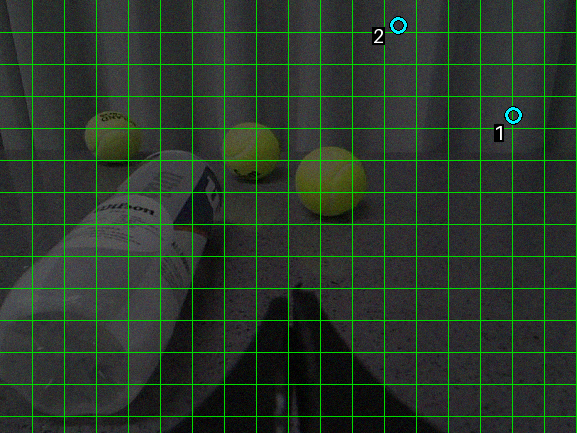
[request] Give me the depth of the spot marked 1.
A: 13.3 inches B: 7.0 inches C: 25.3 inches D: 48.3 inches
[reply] C
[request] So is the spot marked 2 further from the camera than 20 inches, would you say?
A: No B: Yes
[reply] B
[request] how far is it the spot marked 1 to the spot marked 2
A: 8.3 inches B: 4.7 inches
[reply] A
